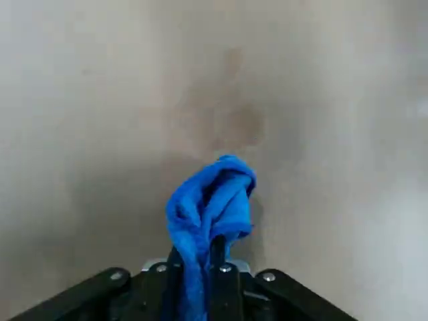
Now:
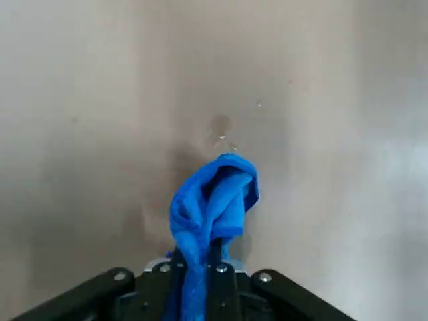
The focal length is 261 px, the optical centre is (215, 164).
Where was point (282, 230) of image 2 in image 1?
[318, 162]
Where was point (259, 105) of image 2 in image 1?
[271, 33]
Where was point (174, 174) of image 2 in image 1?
[193, 115]
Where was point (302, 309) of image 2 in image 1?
on the gripper
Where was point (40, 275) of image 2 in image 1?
[82, 224]
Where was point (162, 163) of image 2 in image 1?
[178, 105]
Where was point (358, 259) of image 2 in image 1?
[410, 188]
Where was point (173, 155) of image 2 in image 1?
[189, 96]
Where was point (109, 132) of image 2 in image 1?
[121, 80]
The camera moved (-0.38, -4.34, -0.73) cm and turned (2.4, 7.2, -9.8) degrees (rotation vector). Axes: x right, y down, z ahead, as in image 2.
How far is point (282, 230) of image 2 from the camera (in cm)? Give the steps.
Match in image 1: (318, 162)
Lens distortion: small
With the camera's turn undone = (318, 162) rotated by (-2.4, -7.2, 9.8) degrees = (280, 187)
Disparity in y = 187 - 230 = -43 px
Pixels from centre = 187 - 164 = 23 px
Depth = (focal length · move down - pixels from centre · move ahead) / disparity = (261 · (-4.34) - 23 · (-0.73)) / (-43) = (-1132.74 - (-16.79)) / (-43) = -1115.95 / (-43) = 26.0 cm
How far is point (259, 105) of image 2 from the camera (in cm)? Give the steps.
Match in image 1: (271, 33)
Lens distortion: small
With the camera's turn undone = (271, 33) rotated by (-2.4, -7.2, 9.8) degrees = (256, 57)
Disparity in y = 57 - 105 = -48 px
Pixels from centre = 57 - 164 = -107 px
Depth = (focal length · move down - pixels from centre · move ahead) / disparity = (261 · (-4.34) - (-107) · (-0.73)) / (-48) = (-1132.74 - 78.11) / (-48) = -1210.85 / (-48) = 25.2 cm
